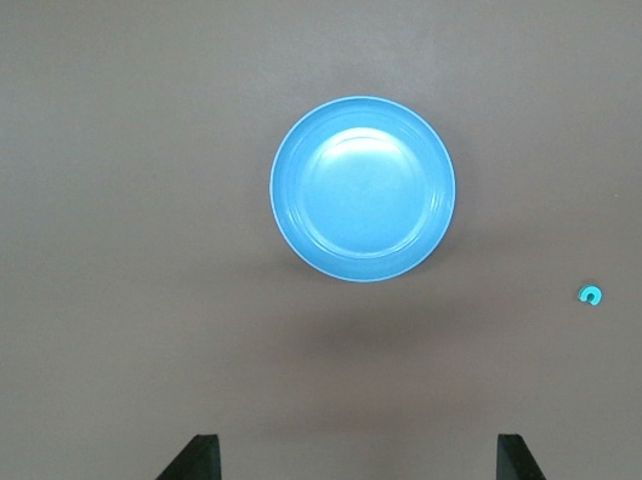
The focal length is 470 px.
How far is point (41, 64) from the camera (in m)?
0.48
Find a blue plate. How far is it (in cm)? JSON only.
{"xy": [363, 186], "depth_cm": 51.9}
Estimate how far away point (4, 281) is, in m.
0.54
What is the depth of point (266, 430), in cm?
59.2
